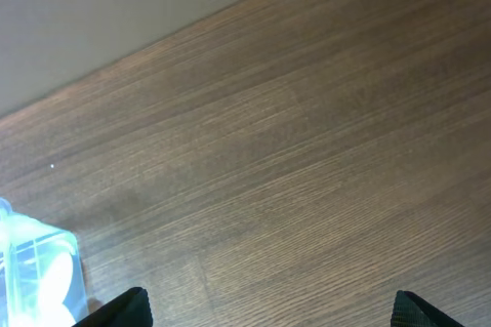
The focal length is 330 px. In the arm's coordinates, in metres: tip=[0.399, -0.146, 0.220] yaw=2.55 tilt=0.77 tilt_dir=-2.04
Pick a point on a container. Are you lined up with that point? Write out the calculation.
Container: at (14, 285)
Where the gripper would land, going straight down: (299, 301)
Error right in the picture ≈ -0.216 m
Error up in the picture ≈ 0.010 m
Picture right, in the arm's axes = (cos(yaw), sin(yaw)) = (cos(2.55), sin(2.55)) = (-0.830, 0.558)
Picture up, in the arm's axes = (-sin(yaw), cos(yaw)) = (-0.558, -0.830)
Move = error right × picture right + error up × picture up = -0.216 × (-0.830, 0.558) + 0.010 × (-0.558, -0.830) = (0.174, -0.129) m
Goal = tip + move = (0.399, -0.146) + (0.174, -0.129) = (0.573, -0.275) m
Length of the move = √(0.174² + (-0.129)²) = 0.217 m
Lined up (within 0.02 m)? 0.217 ≥ 0.02, so no
